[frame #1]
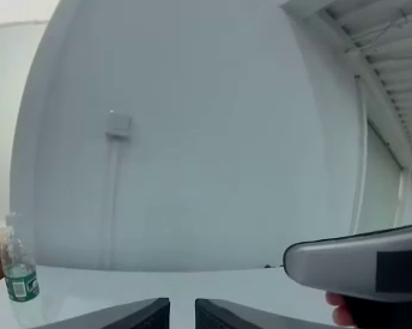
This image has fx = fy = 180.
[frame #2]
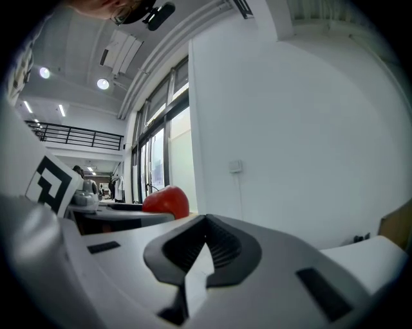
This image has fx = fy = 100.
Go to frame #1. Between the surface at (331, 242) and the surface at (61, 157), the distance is 704 mm.
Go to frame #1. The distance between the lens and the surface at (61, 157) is 514 mm.
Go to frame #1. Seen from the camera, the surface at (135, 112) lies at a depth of 644 mm.
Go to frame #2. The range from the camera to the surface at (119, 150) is 3449 mm.
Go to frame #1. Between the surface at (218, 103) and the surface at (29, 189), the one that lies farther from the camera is the surface at (218, 103).
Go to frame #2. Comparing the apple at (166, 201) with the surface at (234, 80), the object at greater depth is the surface at (234, 80).
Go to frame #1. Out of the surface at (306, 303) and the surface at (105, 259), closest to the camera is the surface at (306, 303).
